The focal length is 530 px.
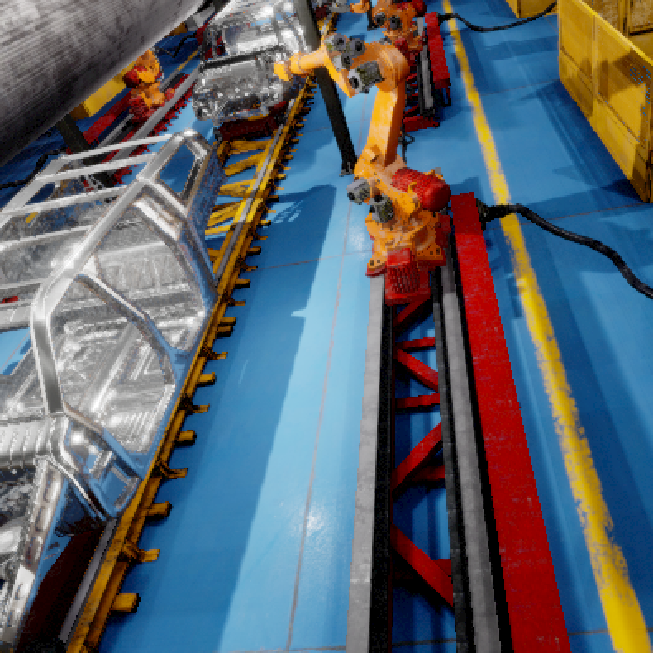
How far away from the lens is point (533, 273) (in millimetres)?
5121

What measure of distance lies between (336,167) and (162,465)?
5127 mm

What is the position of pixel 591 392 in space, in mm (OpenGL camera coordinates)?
(2090, -510, -4018)

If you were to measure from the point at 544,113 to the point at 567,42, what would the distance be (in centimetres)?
117

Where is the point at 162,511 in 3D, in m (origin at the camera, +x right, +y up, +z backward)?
(-1.22, -1.39, -4.49)

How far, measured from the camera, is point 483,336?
3960 mm

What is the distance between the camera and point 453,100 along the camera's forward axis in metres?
8.68

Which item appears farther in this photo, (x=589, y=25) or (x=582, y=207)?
(x=589, y=25)

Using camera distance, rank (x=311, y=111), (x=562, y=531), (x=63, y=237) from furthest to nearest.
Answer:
1. (x=311, y=111)
2. (x=63, y=237)
3. (x=562, y=531)

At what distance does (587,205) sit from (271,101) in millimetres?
5678

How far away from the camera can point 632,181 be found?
5.61 metres

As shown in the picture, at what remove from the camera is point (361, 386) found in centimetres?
482

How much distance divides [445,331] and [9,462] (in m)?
3.21

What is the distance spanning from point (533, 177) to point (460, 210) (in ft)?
5.95

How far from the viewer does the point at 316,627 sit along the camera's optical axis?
3.58 m

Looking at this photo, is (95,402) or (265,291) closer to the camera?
(95,402)

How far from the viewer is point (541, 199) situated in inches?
234

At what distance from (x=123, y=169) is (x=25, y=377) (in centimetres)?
587

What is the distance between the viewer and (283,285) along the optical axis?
6258 mm

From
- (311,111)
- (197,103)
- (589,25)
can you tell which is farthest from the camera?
(311,111)

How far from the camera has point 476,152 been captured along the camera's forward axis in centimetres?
715

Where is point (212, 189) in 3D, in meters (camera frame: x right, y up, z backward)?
(-1.19, 1.50, -5.72)

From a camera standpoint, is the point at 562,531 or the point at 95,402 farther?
the point at 95,402
